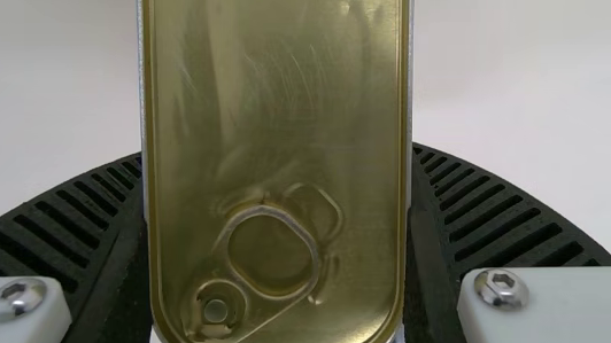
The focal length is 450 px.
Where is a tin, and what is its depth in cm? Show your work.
Location: (278, 68)
Edges: (143, 139), (411, 136)
Apparent size = sqrt((411 - 143)^2 + (139 - 136)^2) = 268 px
Real size ≈ 5.3 cm
Distance = focal length * real size / apparent size = 450 * 5.3 / 268 = 8.9 cm
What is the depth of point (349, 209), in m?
0.090
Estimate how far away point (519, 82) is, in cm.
24.0
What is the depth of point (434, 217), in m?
0.087
